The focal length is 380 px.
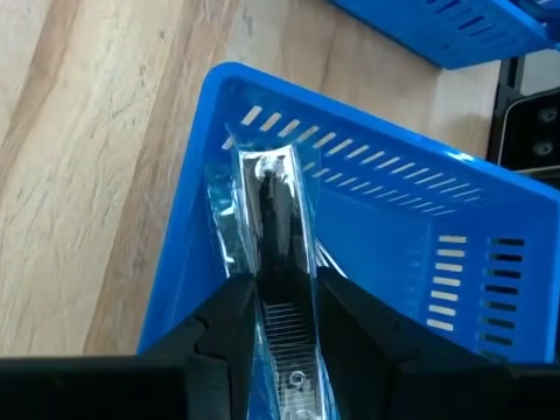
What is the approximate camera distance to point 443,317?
18.7cm

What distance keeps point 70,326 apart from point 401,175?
14.2cm

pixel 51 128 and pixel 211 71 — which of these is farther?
pixel 51 128

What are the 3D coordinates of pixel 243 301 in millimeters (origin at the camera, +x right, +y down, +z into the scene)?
(-8, 20, 80)

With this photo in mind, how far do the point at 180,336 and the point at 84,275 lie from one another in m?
0.09

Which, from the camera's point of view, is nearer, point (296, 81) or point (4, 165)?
point (4, 165)

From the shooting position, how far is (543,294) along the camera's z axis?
15.6 centimetres

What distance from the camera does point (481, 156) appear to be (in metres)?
0.23

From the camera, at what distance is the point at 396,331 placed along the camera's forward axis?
7.0 cm

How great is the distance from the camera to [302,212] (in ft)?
0.35

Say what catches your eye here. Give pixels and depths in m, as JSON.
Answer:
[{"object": "short silver tube", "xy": [271, 228], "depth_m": 0.103}]

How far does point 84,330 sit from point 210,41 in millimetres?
133

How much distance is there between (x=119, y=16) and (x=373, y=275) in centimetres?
16.4

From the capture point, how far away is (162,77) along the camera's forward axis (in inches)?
6.20

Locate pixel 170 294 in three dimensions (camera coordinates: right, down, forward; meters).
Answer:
(-0.030, 0.023, 0.100)

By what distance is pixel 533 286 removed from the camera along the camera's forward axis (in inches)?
6.28

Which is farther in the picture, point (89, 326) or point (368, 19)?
point (368, 19)

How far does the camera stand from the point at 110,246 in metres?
0.14
